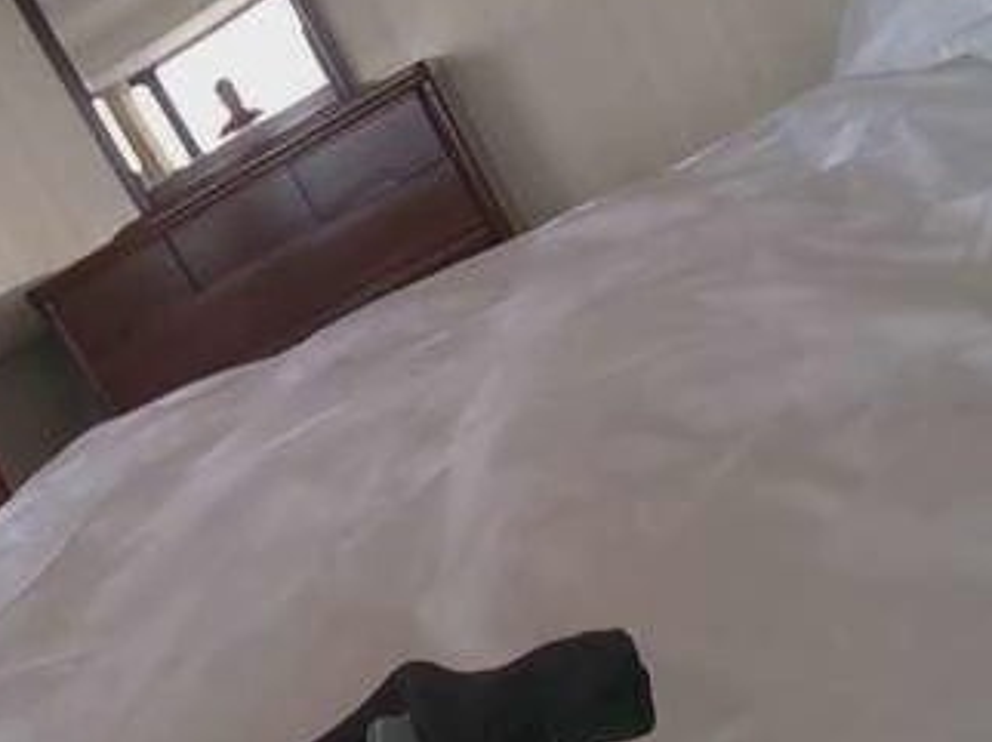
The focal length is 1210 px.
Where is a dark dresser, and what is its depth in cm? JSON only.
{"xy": [371, 198], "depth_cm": 285.8}
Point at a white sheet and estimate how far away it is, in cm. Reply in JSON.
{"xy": [953, 420], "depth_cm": 43.6}
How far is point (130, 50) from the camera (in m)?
3.212
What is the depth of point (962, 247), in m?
0.584
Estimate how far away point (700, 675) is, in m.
0.376
